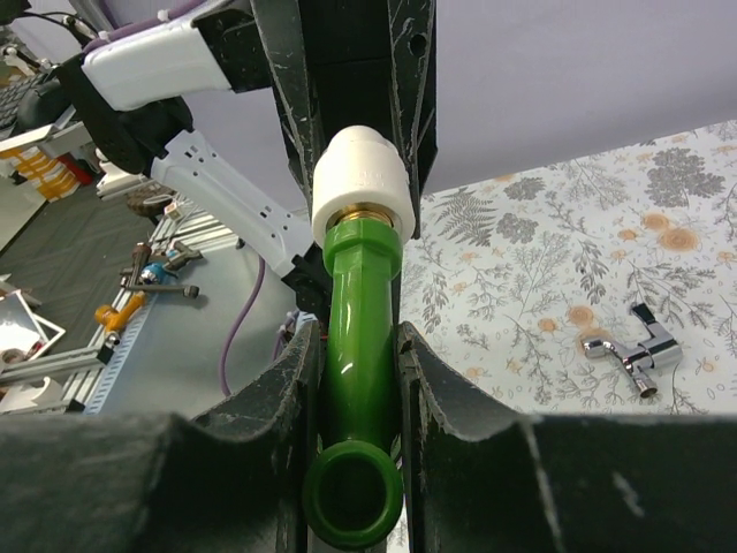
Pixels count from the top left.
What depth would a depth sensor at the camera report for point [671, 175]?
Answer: 62 cm
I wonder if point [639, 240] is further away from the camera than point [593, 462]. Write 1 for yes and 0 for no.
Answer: 1
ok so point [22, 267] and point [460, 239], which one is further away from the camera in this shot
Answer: Point [22, 267]
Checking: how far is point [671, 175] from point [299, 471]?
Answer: 71 cm
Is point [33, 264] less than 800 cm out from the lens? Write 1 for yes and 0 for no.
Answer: 1
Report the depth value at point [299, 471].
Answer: 8 cm
